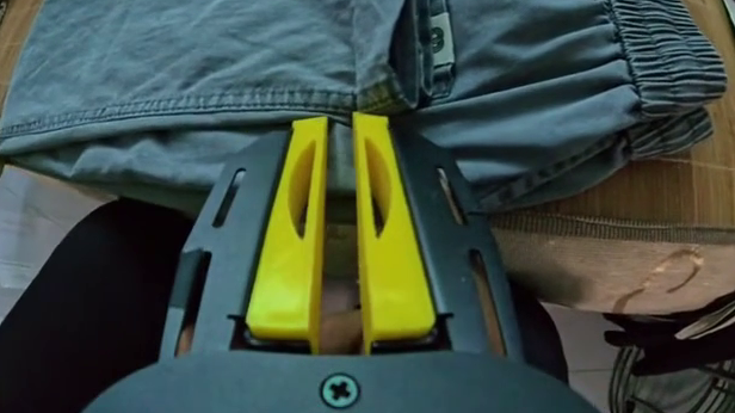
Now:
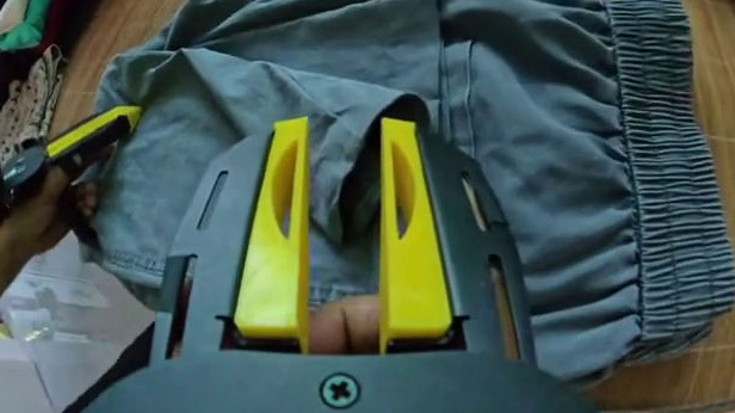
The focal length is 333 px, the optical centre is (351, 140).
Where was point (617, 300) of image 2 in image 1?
[606, 70]
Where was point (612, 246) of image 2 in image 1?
[591, 25]
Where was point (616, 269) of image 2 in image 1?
[598, 44]
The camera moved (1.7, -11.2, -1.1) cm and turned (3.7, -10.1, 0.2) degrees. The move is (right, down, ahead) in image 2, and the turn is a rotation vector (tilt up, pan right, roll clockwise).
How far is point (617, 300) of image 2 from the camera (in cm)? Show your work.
Match in image 1: (606, 70)
Lens distortion: too large to triangulate
Estimated depth ≈ 12.7 cm
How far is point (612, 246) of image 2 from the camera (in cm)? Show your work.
Match in image 1: (591, 25)
Lens distortion: too large to triangulate
Estimated depth ≈ 14.1 cm
